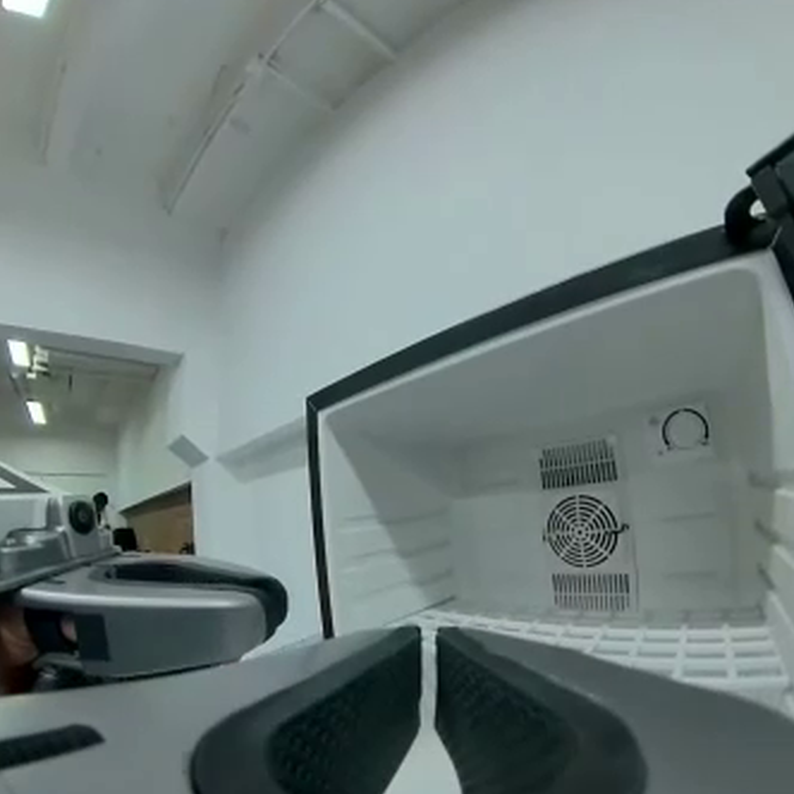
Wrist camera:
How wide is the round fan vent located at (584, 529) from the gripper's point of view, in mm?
About 84 millimetres
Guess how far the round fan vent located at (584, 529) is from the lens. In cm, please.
About 37.7 centimetres
